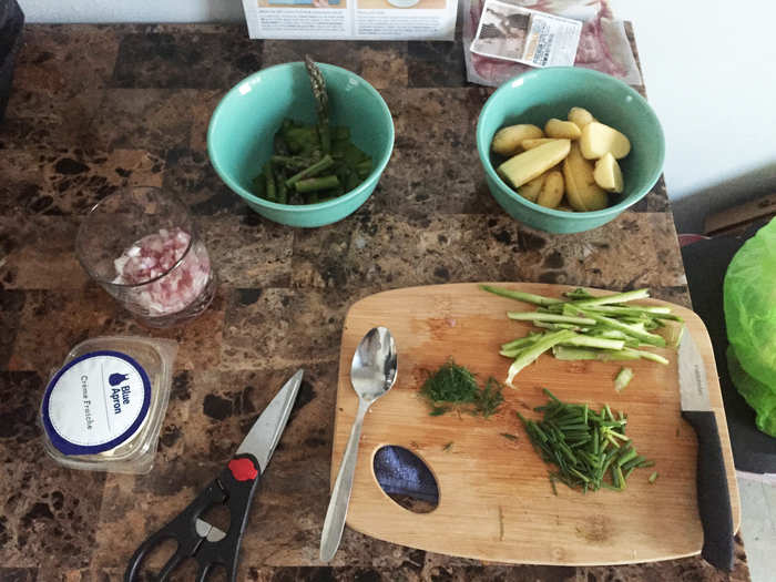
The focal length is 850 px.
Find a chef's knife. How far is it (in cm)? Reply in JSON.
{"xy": [707, 458], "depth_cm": 62.8}
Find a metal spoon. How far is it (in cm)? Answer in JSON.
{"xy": [367, 389], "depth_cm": 65.4}
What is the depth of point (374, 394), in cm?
65.3
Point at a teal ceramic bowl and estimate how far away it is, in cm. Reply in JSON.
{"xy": [557, 102], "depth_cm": 75.0}
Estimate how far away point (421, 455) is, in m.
0.64
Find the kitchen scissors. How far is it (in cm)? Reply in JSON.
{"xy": [222, 493], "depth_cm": 63.1}
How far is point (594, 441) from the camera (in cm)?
63.1
